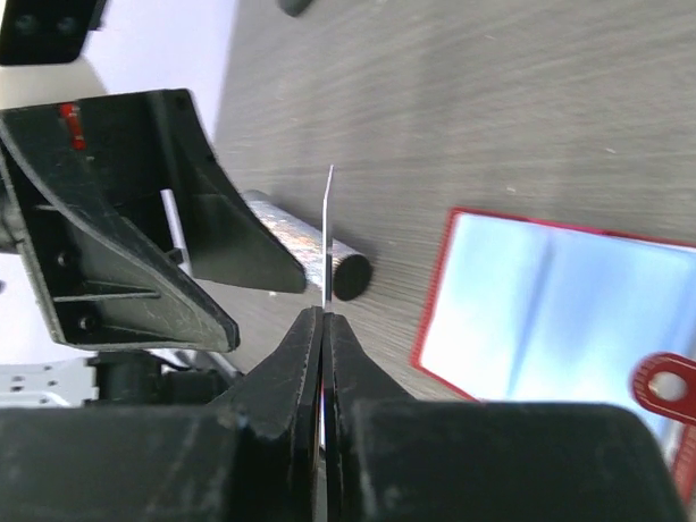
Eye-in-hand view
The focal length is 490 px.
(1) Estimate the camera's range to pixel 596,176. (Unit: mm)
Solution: 234
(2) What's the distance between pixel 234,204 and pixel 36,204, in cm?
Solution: 8.3
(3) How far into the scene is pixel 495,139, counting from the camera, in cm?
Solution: 28.9
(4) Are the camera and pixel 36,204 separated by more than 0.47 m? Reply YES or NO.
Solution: NO
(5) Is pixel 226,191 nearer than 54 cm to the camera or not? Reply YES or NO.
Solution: YES
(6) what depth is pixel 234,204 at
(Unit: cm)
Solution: 23.5
